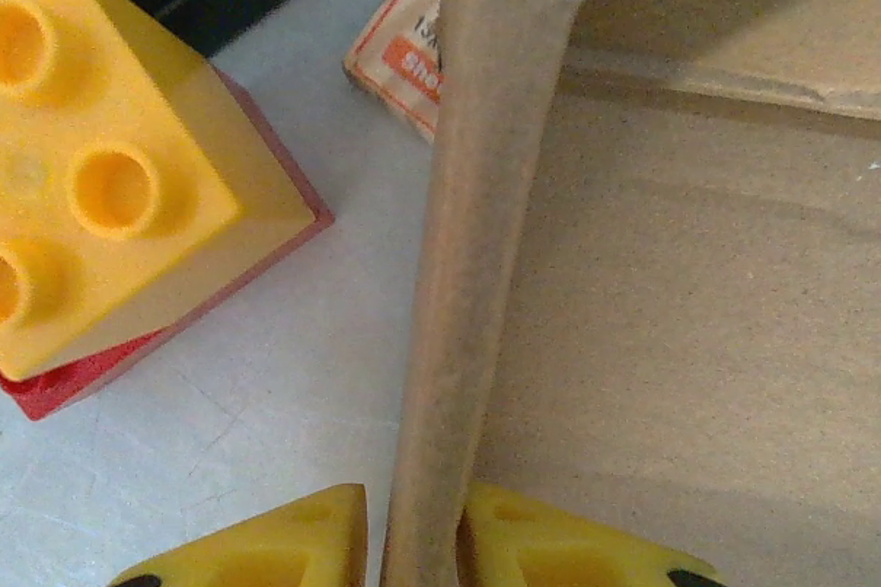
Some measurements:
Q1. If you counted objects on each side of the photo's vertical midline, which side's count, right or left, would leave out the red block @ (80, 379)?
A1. right

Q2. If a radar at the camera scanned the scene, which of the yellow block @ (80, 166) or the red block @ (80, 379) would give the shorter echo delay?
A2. the yellow block

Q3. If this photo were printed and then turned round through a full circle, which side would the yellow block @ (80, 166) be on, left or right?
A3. left

